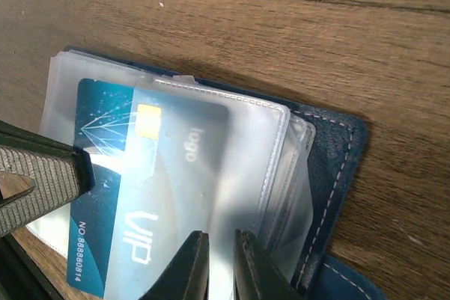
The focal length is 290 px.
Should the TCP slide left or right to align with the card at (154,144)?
Left

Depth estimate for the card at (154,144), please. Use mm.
102 millimeters

